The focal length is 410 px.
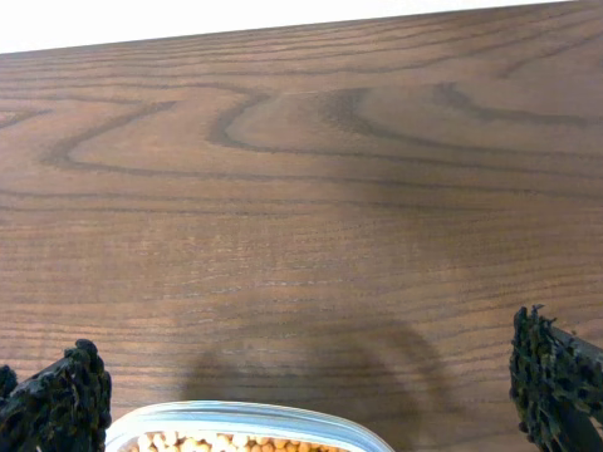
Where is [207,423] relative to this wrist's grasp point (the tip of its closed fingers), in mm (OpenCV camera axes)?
(-42, 59, 95)

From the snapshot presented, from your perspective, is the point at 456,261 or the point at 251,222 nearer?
the point at 456,261

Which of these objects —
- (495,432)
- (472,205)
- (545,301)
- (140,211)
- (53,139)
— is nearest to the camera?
(495,432)

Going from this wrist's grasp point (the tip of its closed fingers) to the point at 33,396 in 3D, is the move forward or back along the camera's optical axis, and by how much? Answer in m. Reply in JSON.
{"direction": "back", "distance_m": 0.022}

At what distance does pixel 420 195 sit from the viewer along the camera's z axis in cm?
28.2

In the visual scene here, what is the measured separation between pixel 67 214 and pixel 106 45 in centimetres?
15.2

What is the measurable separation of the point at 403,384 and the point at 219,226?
159 millimetres

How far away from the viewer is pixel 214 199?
0.968ft

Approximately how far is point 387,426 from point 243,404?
3.86 inches

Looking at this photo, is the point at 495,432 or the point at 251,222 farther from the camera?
the point at 251,222

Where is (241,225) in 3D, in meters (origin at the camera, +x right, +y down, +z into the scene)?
(-0.042, 0.000, 0.287)

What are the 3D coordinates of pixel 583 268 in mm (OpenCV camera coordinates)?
(178, 27, 259)

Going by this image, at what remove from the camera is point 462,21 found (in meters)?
0.32

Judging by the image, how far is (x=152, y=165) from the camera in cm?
30.9

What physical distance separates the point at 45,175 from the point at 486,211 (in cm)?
33.1

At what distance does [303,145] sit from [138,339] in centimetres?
17.8

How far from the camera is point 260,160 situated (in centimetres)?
30.1

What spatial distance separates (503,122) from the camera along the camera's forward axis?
0.964ft

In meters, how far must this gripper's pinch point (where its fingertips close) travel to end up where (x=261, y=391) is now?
0.18

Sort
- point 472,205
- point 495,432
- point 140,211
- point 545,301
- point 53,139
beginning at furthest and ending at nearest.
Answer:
point 53,139
point 140,211
point 472,205
point 545,301
point 495,432

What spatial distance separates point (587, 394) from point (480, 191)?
228 mm

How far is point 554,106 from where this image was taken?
294 millimetres

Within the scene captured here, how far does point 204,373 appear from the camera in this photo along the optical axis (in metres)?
0.26

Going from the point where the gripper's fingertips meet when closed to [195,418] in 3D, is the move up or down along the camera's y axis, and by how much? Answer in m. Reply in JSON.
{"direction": "down", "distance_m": 0.057}

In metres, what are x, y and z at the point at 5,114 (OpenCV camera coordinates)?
(-0.251, -0.094, 0.337)

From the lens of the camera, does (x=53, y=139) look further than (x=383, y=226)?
Yes

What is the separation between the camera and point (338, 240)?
0.28 metres
